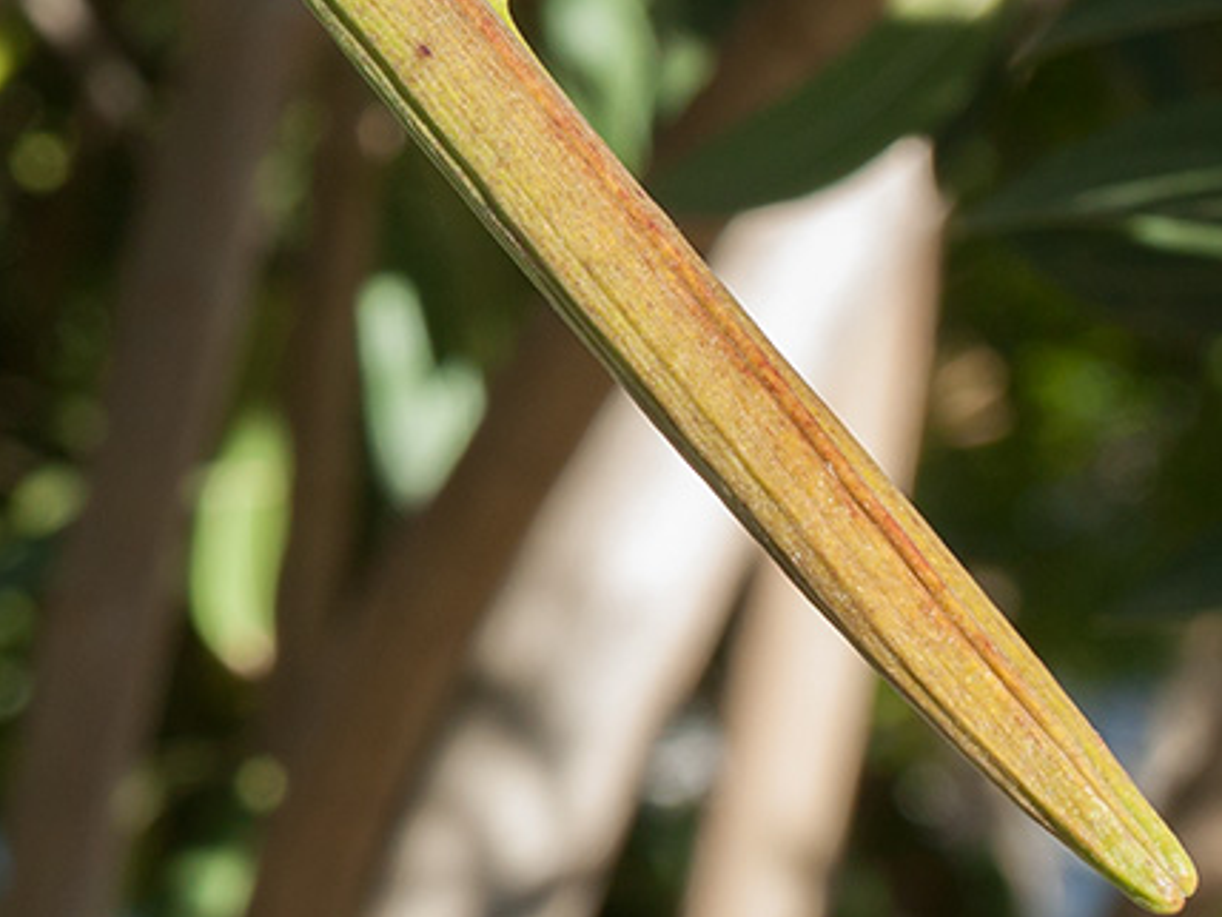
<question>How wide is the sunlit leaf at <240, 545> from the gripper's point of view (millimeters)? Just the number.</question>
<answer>17</answer>
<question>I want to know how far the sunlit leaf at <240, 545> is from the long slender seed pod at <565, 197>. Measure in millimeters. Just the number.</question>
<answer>466</answer>
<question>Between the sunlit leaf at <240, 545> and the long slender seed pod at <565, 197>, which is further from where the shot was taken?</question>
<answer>sunlit leaf</answer>
